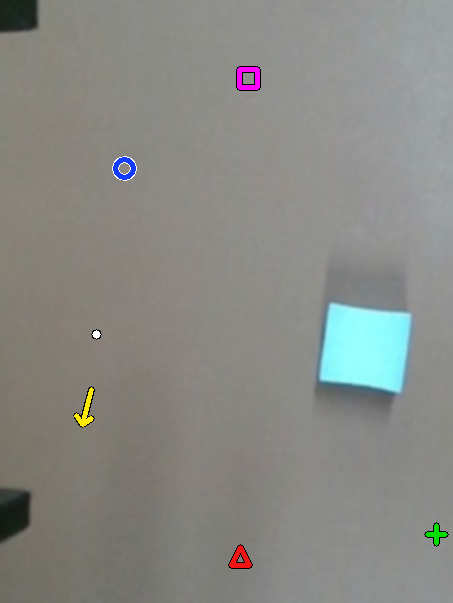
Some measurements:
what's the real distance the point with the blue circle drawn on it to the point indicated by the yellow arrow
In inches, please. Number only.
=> 9
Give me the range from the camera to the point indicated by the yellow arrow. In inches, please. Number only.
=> 26
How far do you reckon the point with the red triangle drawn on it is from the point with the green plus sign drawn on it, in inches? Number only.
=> 6
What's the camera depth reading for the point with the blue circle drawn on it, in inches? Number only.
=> 26
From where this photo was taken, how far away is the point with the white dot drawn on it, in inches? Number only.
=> 26
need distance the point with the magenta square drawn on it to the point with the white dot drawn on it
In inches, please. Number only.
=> 10
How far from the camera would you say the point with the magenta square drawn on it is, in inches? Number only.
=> 26
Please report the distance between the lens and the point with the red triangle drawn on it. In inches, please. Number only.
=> 25
